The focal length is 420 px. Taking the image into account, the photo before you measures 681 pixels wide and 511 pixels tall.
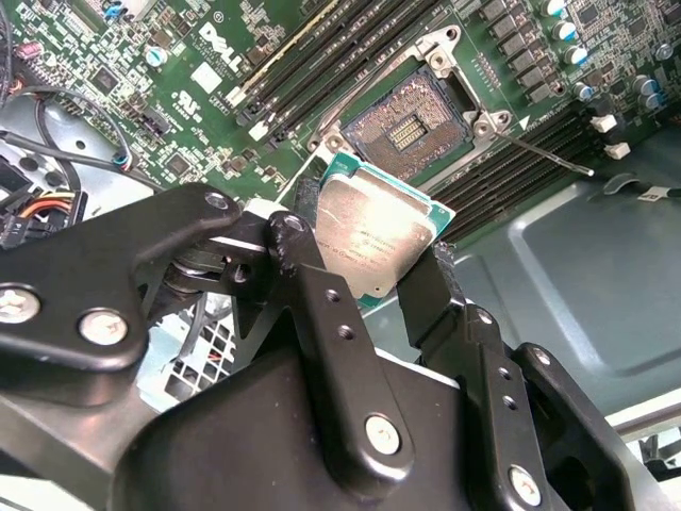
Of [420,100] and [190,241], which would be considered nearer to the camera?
[190,241]

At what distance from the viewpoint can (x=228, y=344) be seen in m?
0.34

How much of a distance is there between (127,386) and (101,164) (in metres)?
0.23

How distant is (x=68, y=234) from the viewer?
0.250 feet

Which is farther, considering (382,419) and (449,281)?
(449,281)

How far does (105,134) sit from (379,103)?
16.4 cm

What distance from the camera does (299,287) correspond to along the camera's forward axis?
88mm

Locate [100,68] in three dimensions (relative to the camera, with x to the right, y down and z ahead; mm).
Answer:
(-131, -102, 229)

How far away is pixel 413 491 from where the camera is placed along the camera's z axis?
6.4cm

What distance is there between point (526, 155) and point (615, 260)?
0.254 ft

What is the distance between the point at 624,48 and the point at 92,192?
1.087 ft

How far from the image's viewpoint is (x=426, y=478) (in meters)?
0.07

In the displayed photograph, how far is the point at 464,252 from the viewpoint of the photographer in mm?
287

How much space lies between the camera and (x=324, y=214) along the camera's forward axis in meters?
0.14

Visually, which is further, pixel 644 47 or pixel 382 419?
pixel 644 47

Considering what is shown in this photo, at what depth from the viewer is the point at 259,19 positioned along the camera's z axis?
0.705 feet

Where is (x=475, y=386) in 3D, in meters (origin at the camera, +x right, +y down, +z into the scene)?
(0.029, 0.028, 0.089)

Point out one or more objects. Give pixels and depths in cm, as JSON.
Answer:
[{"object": "cpu", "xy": [372, 229], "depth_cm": 14.5}, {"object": "green motherboard", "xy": [190, 118], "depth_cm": 24.4}]
